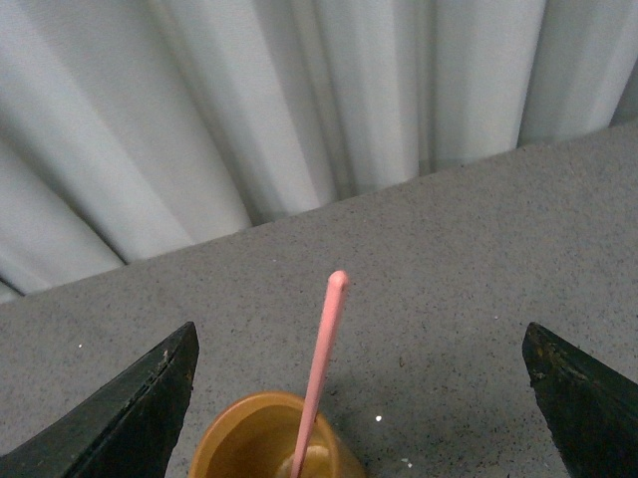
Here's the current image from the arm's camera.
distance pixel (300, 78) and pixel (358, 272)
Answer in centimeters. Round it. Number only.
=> 20
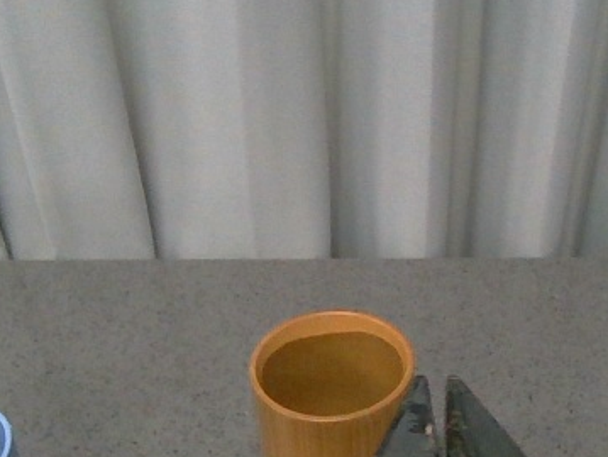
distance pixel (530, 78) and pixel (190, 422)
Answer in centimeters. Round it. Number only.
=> 40
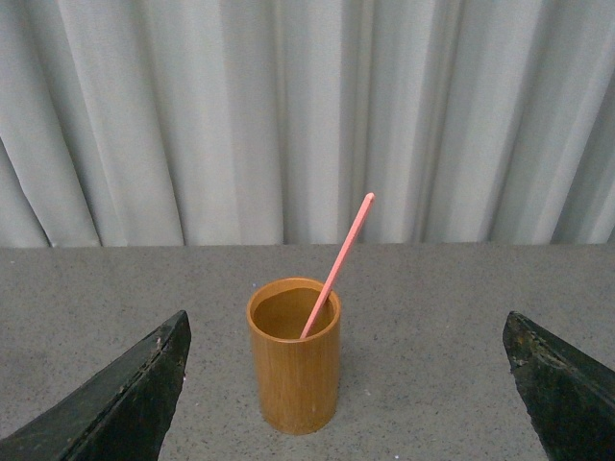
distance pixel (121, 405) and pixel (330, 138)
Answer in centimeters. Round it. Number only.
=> 54
